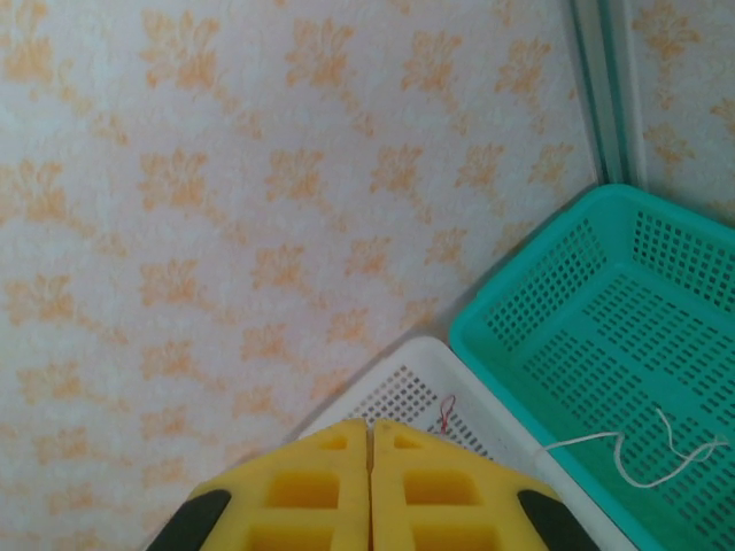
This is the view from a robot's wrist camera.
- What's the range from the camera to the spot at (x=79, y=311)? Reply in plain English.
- The distance between the lens and the spot at (x=79, y=311) is 36.6 cm.
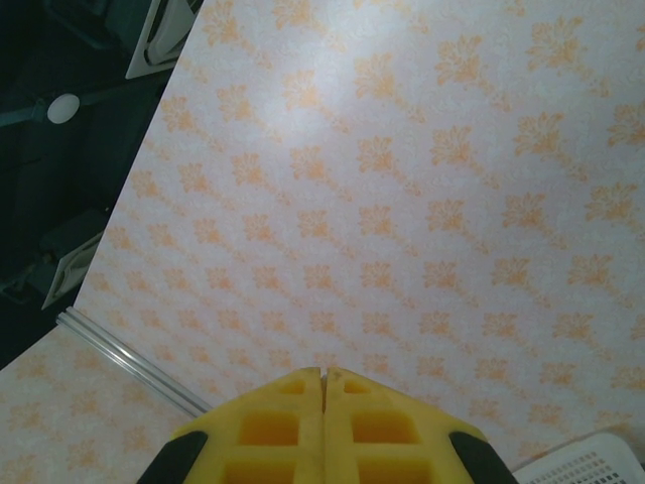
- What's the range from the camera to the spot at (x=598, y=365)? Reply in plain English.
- The distance between the lens and the spot at (x=598, y=365) is 56.7 cm.
